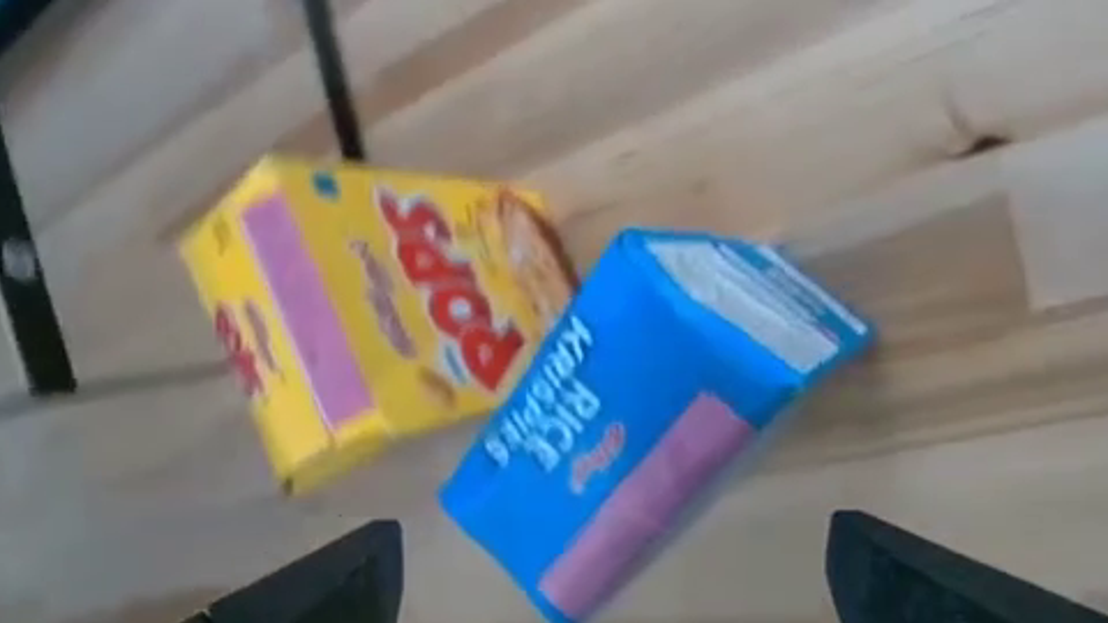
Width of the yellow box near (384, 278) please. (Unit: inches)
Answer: Roughly 2.8 inches.
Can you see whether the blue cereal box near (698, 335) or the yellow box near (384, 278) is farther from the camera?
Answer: The yellow box.
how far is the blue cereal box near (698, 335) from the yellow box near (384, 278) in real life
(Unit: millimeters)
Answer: Roughly 91 millimeters.
